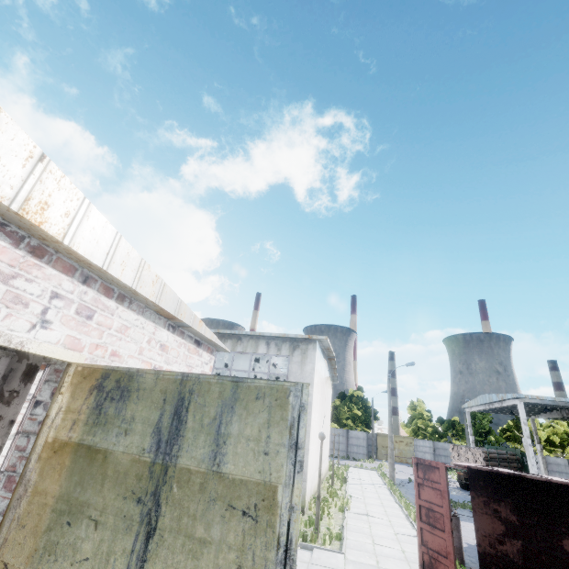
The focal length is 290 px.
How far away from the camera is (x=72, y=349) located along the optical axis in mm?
3303

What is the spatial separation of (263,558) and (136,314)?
3369 mm

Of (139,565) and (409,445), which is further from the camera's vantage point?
(409,445)

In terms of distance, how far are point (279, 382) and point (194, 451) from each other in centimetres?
92

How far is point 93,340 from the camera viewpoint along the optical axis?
3.57 metres

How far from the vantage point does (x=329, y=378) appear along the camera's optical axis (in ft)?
85.3

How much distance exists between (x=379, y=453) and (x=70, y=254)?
56289 millimetres

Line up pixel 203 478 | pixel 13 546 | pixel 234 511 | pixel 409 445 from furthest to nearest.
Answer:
pixel 409 445 → pixel 13 546 → pixel 203 478 → pixel 234 511

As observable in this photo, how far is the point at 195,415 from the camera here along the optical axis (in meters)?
2.61

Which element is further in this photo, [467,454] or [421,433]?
[421,433]

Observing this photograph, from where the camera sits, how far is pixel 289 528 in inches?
81.2

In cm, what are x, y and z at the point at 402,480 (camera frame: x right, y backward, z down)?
(1117, -2798, 1869)

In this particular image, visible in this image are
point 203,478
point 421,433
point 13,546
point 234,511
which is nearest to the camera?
point 234,511

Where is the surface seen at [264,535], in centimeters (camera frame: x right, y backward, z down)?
(-14, -208, 179)

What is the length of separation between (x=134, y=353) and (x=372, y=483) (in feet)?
87.8

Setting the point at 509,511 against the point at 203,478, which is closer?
the point at 203,478

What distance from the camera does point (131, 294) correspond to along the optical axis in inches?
161

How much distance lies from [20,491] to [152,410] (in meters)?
1.49

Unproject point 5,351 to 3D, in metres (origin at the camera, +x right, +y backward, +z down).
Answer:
(-7.05, -7.35, 1.72)

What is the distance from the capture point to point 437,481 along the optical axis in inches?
350

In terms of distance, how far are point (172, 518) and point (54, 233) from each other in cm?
275

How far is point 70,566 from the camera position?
235 cm

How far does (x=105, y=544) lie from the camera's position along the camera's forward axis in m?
2.35
